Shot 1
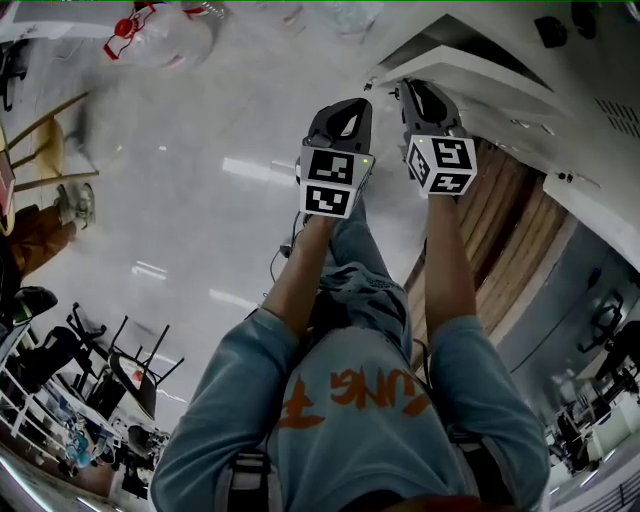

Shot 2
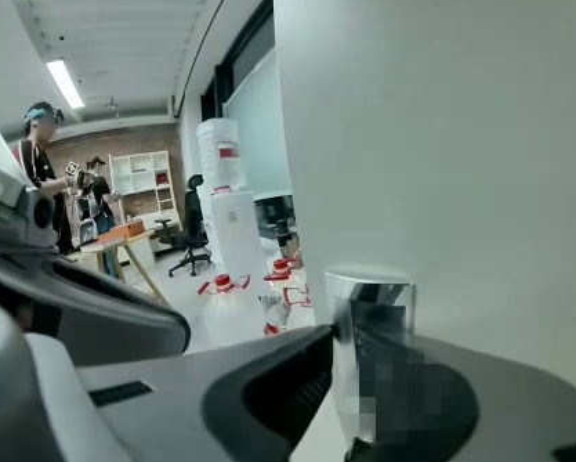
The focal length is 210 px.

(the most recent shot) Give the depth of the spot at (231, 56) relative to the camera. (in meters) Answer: Around 2.12 m
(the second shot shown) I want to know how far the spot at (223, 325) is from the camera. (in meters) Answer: Around 0.87 m
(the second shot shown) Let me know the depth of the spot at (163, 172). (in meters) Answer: Around 3.83 m
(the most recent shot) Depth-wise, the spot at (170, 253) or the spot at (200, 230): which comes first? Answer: The spot at (200, 230)
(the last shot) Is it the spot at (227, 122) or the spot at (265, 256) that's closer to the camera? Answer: The spot at (227, 122)
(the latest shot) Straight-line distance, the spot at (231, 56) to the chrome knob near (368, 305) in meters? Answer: Around 3.04 m
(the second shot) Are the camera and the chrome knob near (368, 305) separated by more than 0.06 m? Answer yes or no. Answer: Yes
